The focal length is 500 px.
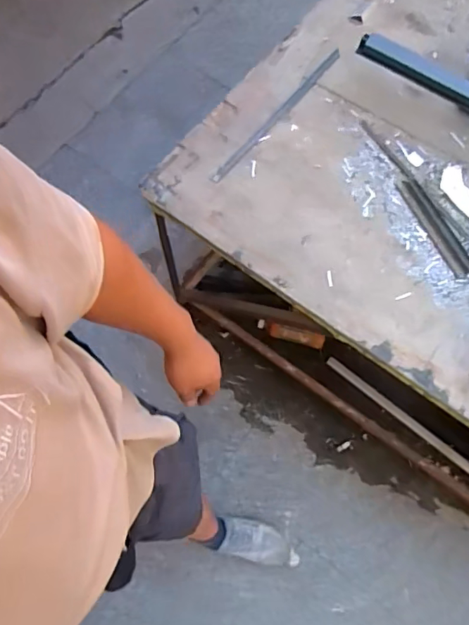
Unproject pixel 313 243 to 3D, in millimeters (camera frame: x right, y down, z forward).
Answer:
(149, -132, 952)

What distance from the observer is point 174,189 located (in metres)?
0.98

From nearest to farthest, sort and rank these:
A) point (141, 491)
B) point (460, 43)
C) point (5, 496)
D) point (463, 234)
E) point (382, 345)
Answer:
point (5, 496)
point (141, 491)
point (382, 345)
point (463, 234)
point (460, 43)

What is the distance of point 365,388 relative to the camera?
1.54m

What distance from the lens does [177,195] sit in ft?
3.23

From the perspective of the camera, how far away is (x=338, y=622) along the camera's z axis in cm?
134.9

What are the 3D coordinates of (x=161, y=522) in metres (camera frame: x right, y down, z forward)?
(-0.121, 0.348, 0.829)

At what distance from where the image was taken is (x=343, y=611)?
1355 mm

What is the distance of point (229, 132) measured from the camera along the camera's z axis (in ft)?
3.33

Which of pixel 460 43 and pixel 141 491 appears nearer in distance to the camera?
pixel 141 491

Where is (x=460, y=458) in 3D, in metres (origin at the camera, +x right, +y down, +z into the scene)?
(0.660, 0.428, 1.465)

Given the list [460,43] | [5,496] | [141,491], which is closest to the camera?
[5,496]

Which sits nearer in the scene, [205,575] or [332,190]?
[332,190]

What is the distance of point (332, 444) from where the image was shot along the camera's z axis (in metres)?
1.50

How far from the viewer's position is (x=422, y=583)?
1368 mm

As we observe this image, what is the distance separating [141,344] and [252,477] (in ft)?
1.74

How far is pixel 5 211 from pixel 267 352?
1166 millimetres

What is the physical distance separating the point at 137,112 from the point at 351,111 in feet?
3.40

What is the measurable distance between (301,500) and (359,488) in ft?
0.57

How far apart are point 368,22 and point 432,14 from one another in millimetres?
161

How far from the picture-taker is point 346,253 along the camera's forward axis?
0.96 m

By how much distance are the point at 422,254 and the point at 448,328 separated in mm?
155

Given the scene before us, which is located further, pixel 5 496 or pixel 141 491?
pixel 141 491
